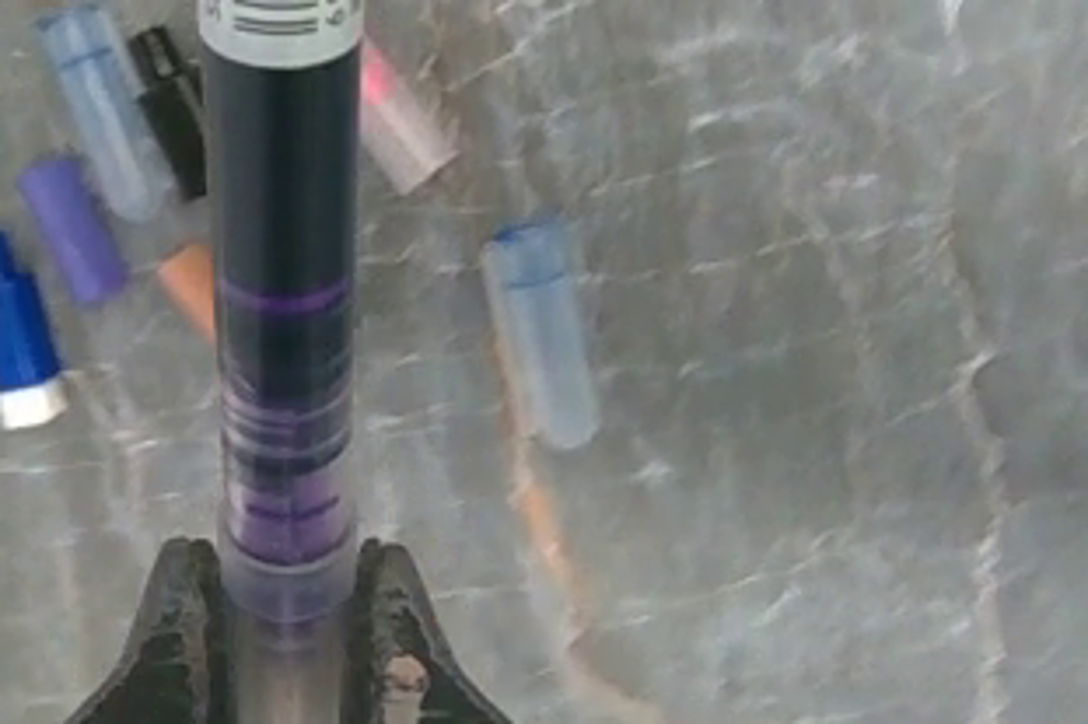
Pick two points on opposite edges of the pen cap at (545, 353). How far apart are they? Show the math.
Real span ≈ 4.3 cm
Opposite edges: (520, 226), (564, 449)
Apparent span = √((564 - 520)² + (449 - 226)²) = 227 px
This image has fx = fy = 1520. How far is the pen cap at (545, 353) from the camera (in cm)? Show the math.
Depth = focal length · real span / apparent span = 1520 · 4.3 / 227 = 28.8 cm
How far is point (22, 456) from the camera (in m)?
0.34
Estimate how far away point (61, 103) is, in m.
0.31
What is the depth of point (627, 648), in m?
0.30
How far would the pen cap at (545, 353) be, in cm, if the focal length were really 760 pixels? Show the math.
Depth = focal length · real span / apparent span = 760 · 4.3 / 227 = 14.4 cm
